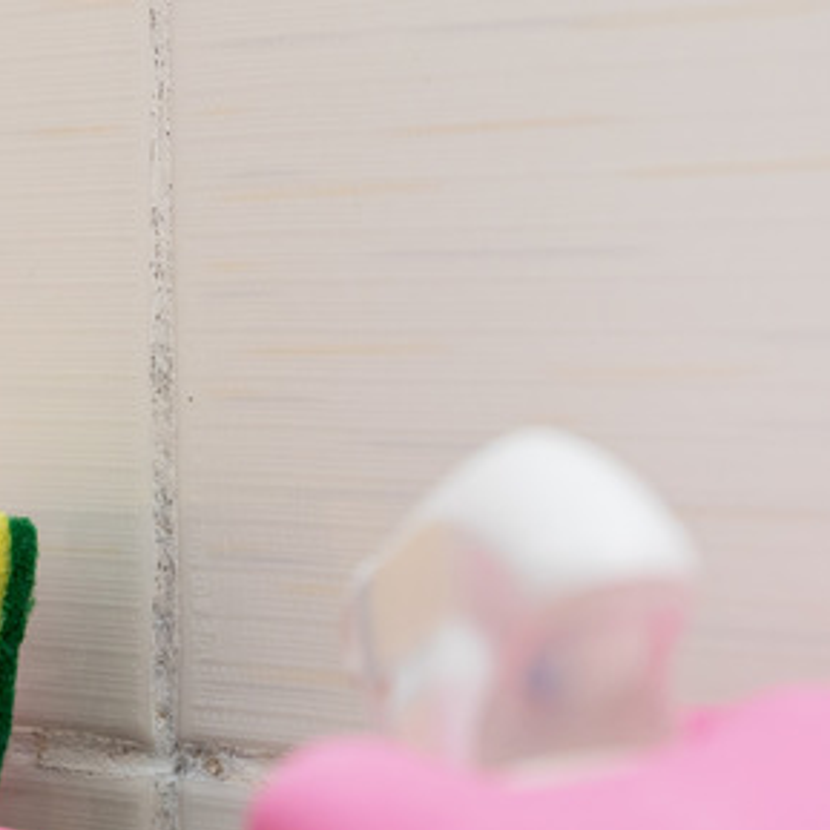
How far apart, point to point, are the white spray nozzle @ (524, 610) and the spot at pixel (47, 314)? Roughly is fine. Answer: 16cm.
Compute the depth of the white spray nozzle in camera coordinates. Roughly is fine. Answer: 33cm.
Looking at this photo, what's the depth of the spot at pixel (47, 314)? Roughly is fine. Answer: 47cm.
Estimate the distance between the camera and the spot at pixel (360, 426). Roughly is fine. Answer: 43cm.
Quick one: depth of the spot at pixel (188, 575)? Roughly is fine. Answer: 46cm.
Judge whether the spot at pixel (27, 274) lies more than 70cm away from the camera. Reply YES or NO. Answer: NO.
What is the Euclidean distance between the spot at pixel (360, 426) and the spot at pixel (27, 274)? Roughly is fine. Answer: 7cm.
